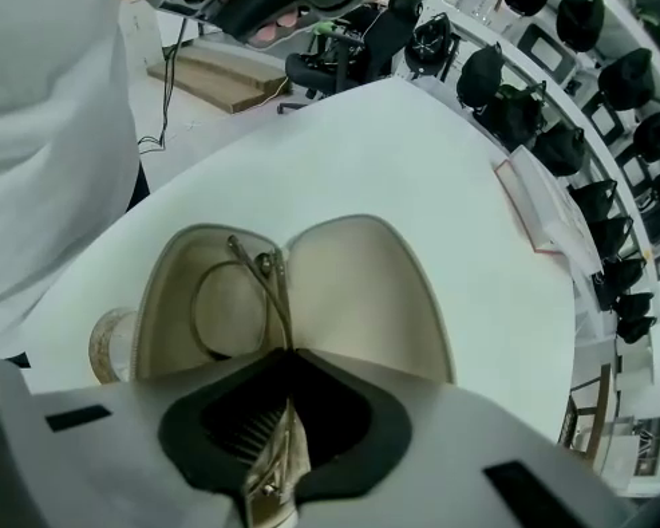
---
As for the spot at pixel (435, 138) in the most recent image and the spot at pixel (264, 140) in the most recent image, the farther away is the spot at pixel (435, 138) in the most recent image.
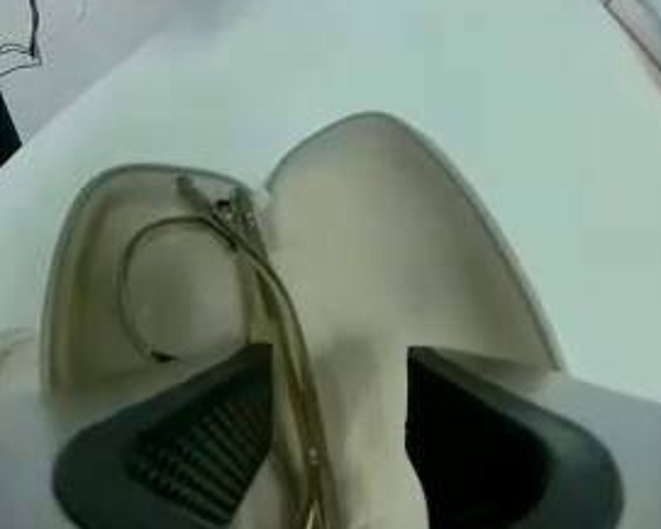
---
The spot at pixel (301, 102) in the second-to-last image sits 1.286 metres from the camera.
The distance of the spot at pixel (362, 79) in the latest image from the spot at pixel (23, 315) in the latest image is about 0.207 metres.
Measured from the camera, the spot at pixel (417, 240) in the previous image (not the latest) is 0.187 metres away.
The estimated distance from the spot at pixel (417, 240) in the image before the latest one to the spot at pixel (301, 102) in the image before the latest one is 1.676 metres.
